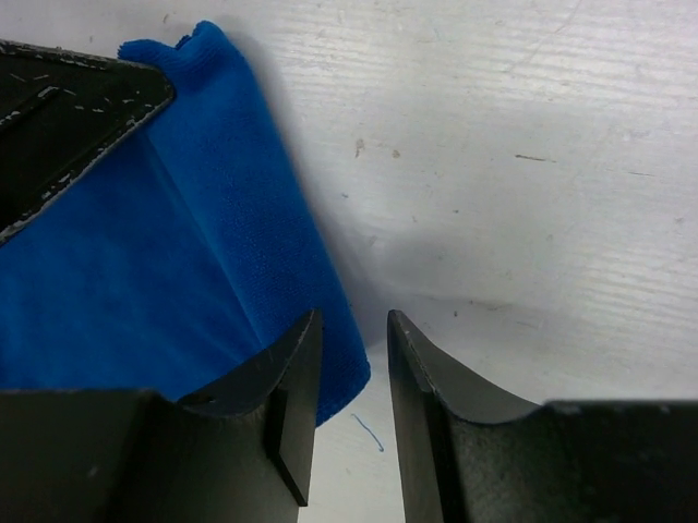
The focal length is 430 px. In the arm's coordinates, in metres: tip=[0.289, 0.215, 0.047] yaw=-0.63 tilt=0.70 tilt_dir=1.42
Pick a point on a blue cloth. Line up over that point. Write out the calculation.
Blue cloth: pixel (180, 258)
Going straight down, the gripper lands at: (387, 287)
Error right in the image ≈ -0.096 m
Error up in the image ≈ 0.008 m
Image right, in the arm's axes = (cos(yaw), sin(yaw)) = (cos(-0.63), sin(-0.63)) = (0.808, -0.589)
Image up, in the arm's axes = (-sin(yaw), cos(yaw)) = (0.589, 0.808)
Move = error right · image right + error up · image up = -0.096 · (0.808, -0.589) + 0.008 · (0.589, 0.808) = (-0.073, 0.063) m
New position = tip + move = (0.289, 0.215) + (-0.073, 0.063) = (0.216, 0.278) m
Distance to move = √((-0.073)² + 0.063²) = 0.096 m
Already lined up (within 0.02 m)? 0.096 ≥ 0.02, so no
